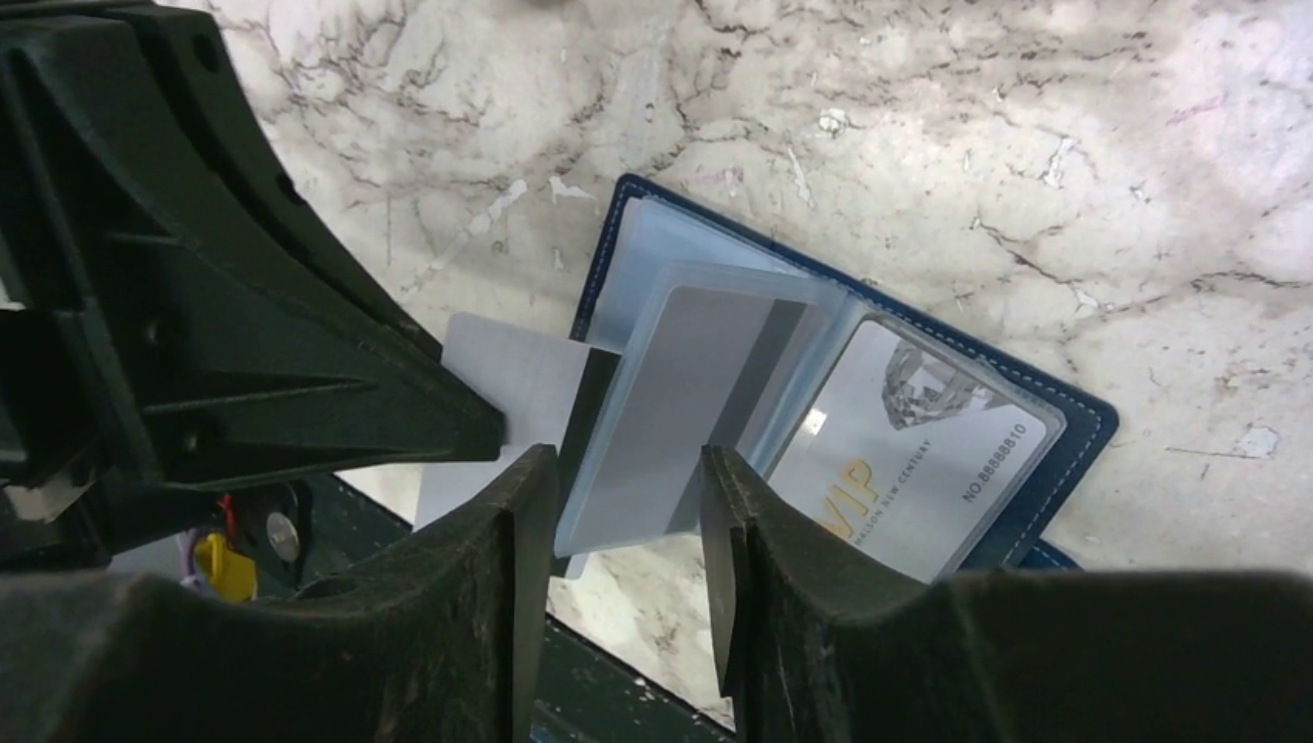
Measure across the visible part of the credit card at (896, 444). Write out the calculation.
Physical span ~ 5.6 cm
Edge pixels: (816, 397), (1001, 507)
Apparent span = sqrt((1001 - 816)**2 + (507 - 397)**2) = 215 px
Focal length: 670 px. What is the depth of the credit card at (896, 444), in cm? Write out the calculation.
Depth = focal length * physical span / apparent span = 670 * 5.6 / 215 = 17.5 cm
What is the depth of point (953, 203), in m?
0.18
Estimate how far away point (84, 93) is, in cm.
11.6
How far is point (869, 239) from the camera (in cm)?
18.9
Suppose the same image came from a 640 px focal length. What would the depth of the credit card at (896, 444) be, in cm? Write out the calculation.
Depth = focal length * physical span / apparent span = 640 * 5.6 / 215 = 16.7 cm
